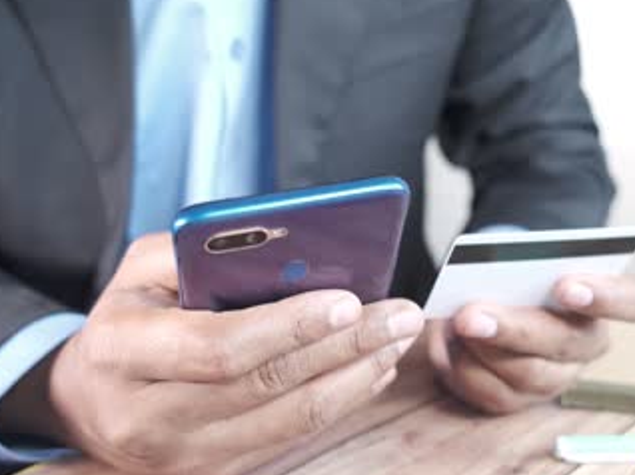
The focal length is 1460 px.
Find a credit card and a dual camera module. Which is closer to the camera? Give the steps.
Credit card: pixel (526, 266), depth ≈ 57.0 cm
Dual camera module: pixel (242, 240), depth ≈ 48.0 cm
Compare the depths: 48.0 < 57.0
Answer: dual camera module
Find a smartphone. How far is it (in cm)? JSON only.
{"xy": [290, 244], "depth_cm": 49.1}
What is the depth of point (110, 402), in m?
0.532
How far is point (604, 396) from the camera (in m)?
0.631
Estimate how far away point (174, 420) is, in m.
0.523
